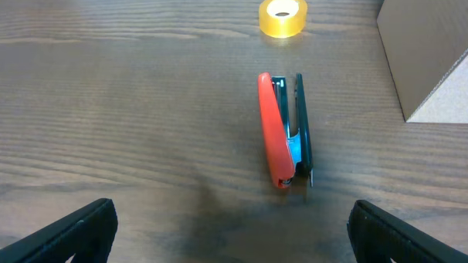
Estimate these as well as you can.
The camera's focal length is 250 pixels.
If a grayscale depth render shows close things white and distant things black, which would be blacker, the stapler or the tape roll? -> The tape roll.
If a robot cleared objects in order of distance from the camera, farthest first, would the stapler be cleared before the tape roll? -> No.
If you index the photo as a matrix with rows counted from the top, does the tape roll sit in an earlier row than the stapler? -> Yes.
